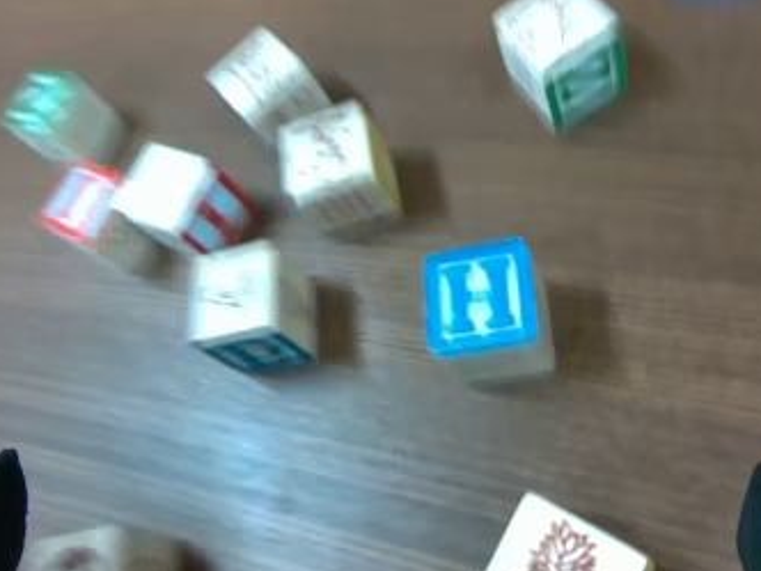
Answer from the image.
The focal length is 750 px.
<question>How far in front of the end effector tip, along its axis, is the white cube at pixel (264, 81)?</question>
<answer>20.0 cm</answer>
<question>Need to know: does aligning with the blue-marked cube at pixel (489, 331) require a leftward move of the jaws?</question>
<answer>No</answer>
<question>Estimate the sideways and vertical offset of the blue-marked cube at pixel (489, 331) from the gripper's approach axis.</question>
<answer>Right: 2.8 cm / down: 3.7 cm</answer>
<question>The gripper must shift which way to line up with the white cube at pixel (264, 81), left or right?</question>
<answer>Left</answer>
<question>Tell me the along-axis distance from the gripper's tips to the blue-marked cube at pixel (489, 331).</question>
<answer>9.7 cm</answer>
